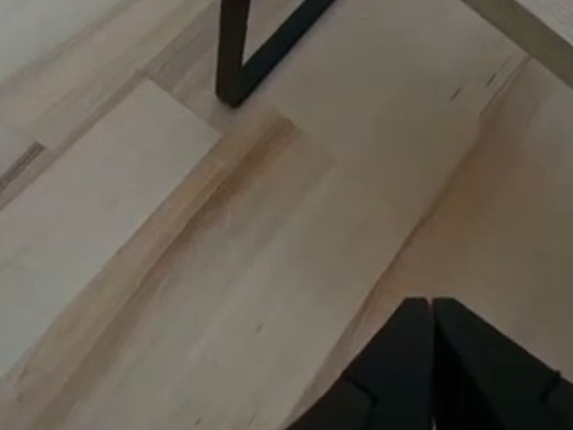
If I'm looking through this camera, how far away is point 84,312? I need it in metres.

0.258

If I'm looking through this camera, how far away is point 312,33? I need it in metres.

0.315

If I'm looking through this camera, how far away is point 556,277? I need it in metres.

0.299

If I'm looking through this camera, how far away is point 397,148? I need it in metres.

0.304

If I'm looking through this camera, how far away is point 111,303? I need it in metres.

0.261

